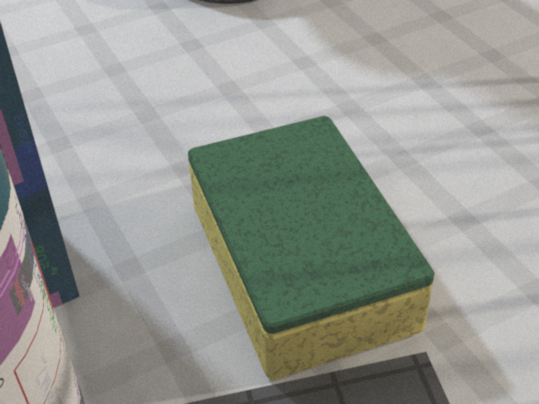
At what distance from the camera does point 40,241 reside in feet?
1.04

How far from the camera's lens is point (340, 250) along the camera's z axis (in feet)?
1.03

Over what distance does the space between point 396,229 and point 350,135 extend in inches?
4.30

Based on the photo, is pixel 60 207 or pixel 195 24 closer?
pixel 60 207

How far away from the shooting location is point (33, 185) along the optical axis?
29.9 cm

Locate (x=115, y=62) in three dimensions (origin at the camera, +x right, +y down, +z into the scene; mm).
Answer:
(-89, -81, 473)

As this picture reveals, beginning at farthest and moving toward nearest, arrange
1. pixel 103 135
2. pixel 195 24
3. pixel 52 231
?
pixel 195 24 → pixel 103 135 → pixel 52 231

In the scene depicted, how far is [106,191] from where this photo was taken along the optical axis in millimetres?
395

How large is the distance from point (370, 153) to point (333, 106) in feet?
0.14

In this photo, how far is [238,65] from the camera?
1.538ft

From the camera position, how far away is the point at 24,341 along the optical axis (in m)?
0.18

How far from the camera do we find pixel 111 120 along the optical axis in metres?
0.43

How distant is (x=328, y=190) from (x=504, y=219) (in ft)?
0.30

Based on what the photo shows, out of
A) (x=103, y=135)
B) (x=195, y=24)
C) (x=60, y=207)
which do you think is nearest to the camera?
(x=60, y=207)

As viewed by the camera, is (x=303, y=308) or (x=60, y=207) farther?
(x=60, y=207)

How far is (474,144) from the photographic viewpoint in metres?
0.41

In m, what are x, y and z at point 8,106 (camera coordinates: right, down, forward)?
(-0.088, -0.032, 0.273)

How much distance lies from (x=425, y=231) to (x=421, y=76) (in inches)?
4.77

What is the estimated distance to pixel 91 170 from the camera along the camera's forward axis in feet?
1.33

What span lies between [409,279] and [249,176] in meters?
0.08

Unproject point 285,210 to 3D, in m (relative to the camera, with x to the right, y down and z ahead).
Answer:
(0.007, 0.004, 0.332)

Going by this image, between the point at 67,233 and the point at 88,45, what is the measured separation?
6.15 inches
